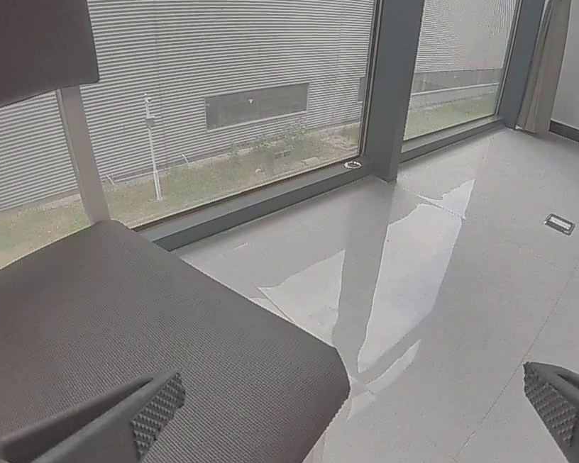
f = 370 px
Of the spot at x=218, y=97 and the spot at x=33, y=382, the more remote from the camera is the spot at x=218, y=97.
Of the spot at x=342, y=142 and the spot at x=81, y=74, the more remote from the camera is the spot at x=342, y=142.
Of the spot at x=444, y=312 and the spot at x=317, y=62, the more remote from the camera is the spot at x=317, y=62.
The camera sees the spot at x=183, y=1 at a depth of 82 cm.
